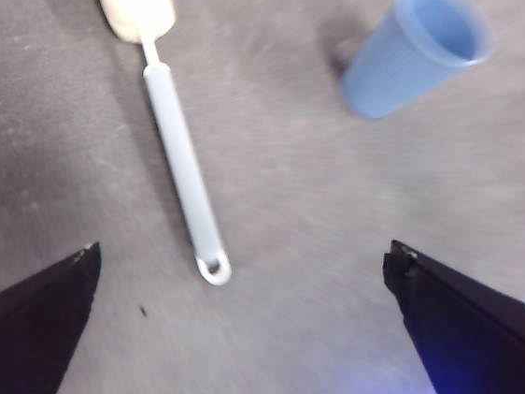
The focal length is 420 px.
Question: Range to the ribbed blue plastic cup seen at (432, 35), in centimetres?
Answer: 37.2 cm

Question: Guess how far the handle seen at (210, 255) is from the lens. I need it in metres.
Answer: 0.296 m

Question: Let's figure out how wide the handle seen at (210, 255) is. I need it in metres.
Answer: 0.019 m

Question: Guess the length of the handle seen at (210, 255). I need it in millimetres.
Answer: 172 mm

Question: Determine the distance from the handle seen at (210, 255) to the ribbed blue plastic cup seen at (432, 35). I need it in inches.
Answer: 10.6 in

